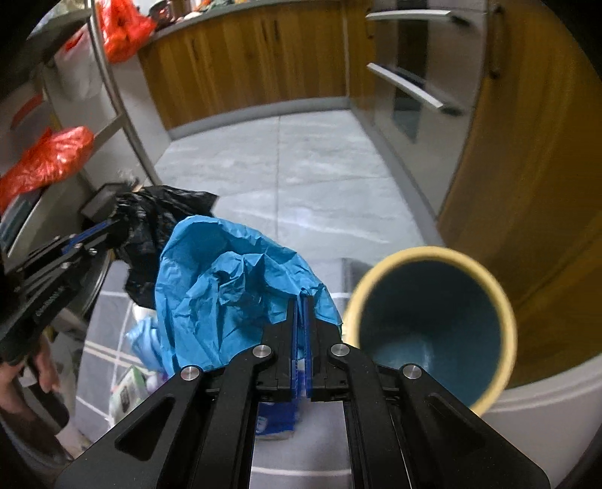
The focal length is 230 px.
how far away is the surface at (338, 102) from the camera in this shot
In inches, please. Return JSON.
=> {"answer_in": 47.9}
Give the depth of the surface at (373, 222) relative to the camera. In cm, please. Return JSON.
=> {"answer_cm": 69.1}
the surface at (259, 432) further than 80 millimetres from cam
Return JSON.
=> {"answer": true}
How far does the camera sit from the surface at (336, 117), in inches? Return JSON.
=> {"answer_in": 47.0}
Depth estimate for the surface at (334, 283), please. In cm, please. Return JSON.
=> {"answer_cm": 32.5}
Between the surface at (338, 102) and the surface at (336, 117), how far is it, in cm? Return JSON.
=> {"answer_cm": 14.4}
